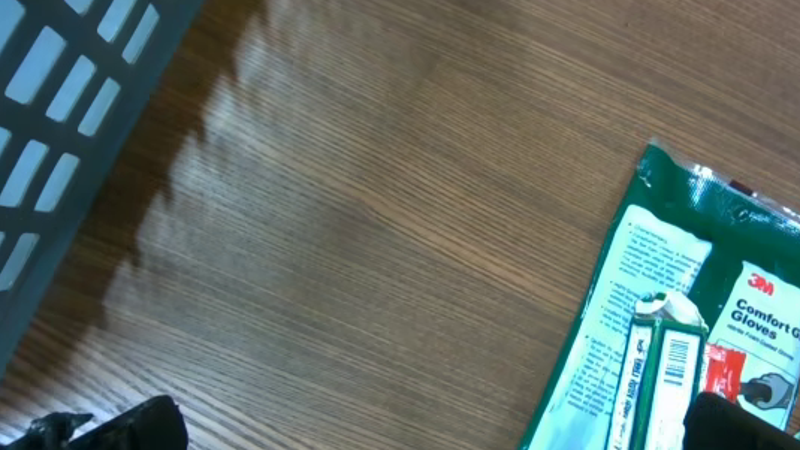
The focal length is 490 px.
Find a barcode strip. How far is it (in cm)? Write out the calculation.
Position in the image: (673, 375)
Endpoints: (672, 383), (680, 340)
Apparent size = sqrt((680 - 672)^2 + (383 - 340)^2) = 44 px
Real size: about 2.1 cm
Depth = focal length * real size / apparent size = 490 * 2.1 / 44 = 23.4 cm
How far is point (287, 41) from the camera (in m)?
0.272
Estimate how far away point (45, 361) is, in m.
0.246
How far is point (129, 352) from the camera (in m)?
0.251
